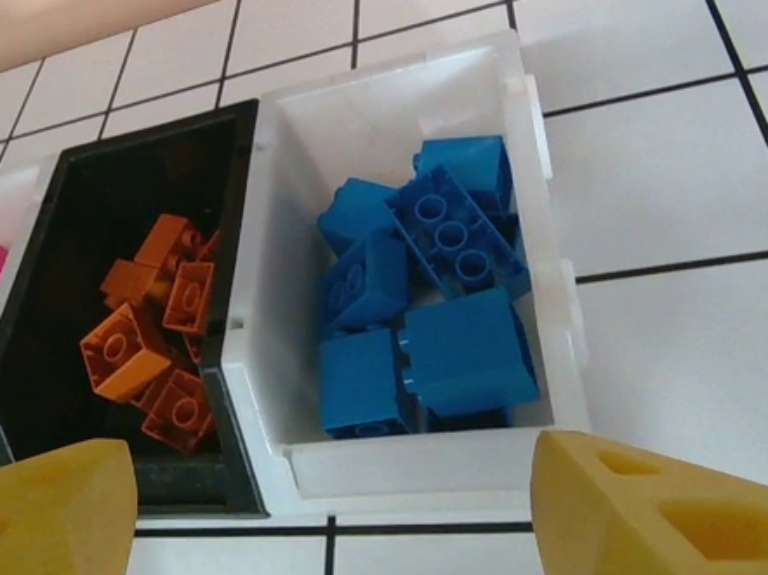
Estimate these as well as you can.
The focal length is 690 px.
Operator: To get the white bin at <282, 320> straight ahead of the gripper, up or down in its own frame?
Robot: down
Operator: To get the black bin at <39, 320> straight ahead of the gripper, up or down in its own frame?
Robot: down
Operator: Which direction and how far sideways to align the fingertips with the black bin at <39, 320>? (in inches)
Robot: 5.2 in left
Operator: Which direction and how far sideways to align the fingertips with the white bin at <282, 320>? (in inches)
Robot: 0.6 in left
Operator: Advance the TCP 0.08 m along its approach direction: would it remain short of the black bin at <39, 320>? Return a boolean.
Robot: true
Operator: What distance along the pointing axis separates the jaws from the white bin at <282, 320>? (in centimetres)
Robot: ~16.1 cm
